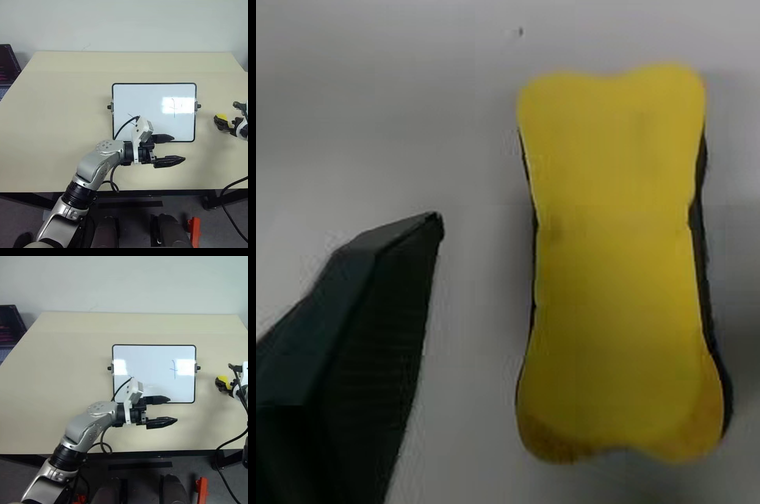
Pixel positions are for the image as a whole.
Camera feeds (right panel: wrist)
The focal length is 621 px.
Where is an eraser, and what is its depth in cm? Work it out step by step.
Location: (615, 258)
Opposite edges: (619, 75), (624, 448)
Size in pixels = √((624 − 619)² + (448 − 75)²) = 373 px
Real size ≈ 6.5 cm
Distance from the camera = focal length × real size ÷ size in pixels = 621 × 6.5 ÷ 373 = 10.8 cm
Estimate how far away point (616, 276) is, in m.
0.100
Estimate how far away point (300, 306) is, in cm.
6.9
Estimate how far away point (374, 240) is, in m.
0.083
